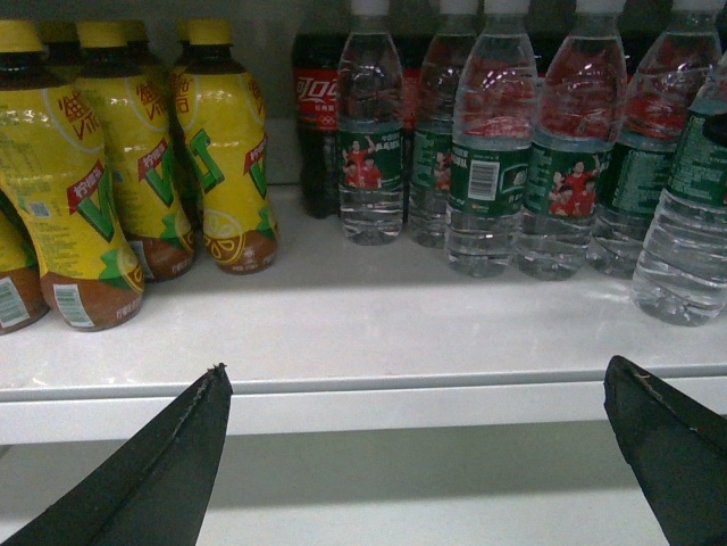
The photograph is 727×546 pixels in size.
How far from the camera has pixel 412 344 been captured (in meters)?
0.333

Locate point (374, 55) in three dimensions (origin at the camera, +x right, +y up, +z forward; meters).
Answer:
(0.000, 0.197, 0.387)

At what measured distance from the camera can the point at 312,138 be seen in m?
0.471

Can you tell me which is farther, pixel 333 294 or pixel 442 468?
pixel 442 468

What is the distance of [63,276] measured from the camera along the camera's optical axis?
31.3cm

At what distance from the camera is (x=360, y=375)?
304 millimetres

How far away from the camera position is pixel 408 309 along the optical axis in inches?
14.60

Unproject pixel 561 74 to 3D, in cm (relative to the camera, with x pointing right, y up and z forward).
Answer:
(13.7, 15.5, 33.1)

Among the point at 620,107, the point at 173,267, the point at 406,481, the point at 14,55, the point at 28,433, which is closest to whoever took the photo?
the point at 14,55

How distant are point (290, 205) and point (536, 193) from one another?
300 mm

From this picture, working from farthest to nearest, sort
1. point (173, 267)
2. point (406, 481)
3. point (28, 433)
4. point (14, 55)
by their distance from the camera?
point (406, 481) > point (173, 267) > point (28, 433) > point (14, 55)

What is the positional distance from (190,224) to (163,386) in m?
0.172

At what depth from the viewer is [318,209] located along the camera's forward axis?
20.39 inches

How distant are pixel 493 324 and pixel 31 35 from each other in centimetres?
35.2

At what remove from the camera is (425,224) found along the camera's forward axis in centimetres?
45.7

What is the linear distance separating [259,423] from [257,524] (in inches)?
9.43

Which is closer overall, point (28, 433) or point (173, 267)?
point (28, 433)

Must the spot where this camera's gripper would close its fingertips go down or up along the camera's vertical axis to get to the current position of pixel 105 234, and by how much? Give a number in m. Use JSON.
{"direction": "up", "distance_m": 0.058}

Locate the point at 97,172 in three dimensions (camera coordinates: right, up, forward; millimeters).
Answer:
(-184, 75, 300)

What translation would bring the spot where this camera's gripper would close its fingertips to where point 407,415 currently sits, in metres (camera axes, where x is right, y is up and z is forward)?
(0.013, -0.064, 0.202)

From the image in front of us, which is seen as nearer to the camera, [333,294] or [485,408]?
[485,408]

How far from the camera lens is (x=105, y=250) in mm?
320

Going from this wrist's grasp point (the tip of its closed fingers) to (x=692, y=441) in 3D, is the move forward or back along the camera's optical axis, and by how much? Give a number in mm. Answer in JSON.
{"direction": "back", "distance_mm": 24}

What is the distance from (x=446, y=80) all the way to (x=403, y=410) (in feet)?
0.891

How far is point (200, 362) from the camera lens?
1.034ft

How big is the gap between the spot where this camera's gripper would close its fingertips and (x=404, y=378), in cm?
20.7

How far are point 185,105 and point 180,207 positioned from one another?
3.71 inches
